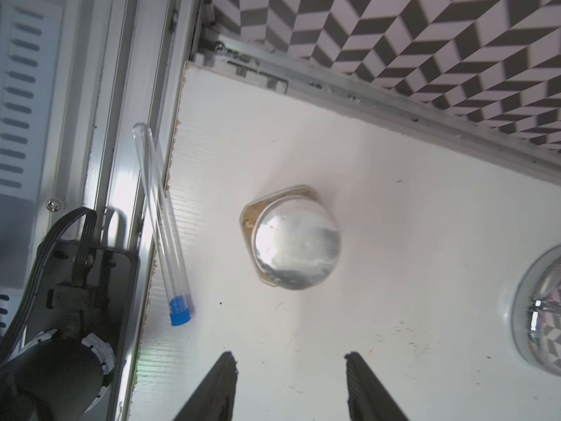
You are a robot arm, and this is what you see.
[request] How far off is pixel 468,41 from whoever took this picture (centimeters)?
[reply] I'd say 20.9 centimeters.
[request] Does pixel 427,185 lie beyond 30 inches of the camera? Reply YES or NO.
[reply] NO
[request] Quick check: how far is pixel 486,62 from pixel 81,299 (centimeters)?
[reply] About 41.3 centimeters, straight-line.
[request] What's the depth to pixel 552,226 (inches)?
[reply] Maybe 12.0 inches.
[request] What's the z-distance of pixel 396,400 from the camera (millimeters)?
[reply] About 264 millimeters from the camera.
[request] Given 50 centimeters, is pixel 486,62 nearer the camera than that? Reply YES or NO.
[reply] YES
